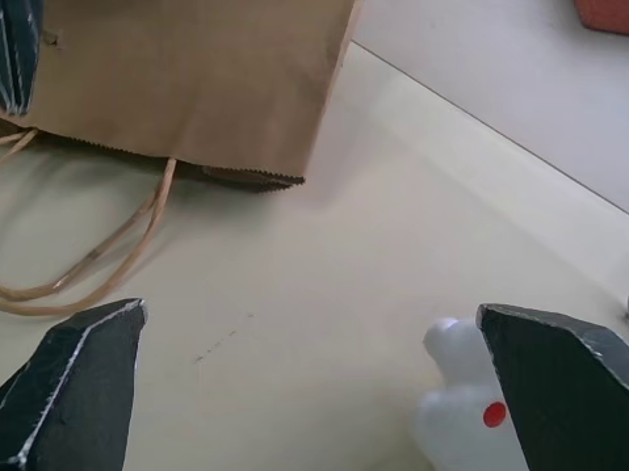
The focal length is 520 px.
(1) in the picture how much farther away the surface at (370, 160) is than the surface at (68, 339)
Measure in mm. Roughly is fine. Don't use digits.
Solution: Two hundred fifteen millimetres
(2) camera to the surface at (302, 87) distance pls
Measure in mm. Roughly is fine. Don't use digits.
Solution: Two hundred seventy-five millimetres
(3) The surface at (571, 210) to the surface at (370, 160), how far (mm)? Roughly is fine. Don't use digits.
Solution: One hundred eight millimetres
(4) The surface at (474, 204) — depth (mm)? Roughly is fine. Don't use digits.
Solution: Two hundred seventy-six millimetres
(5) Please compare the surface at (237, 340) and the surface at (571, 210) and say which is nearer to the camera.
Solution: The surface at (237, 340)
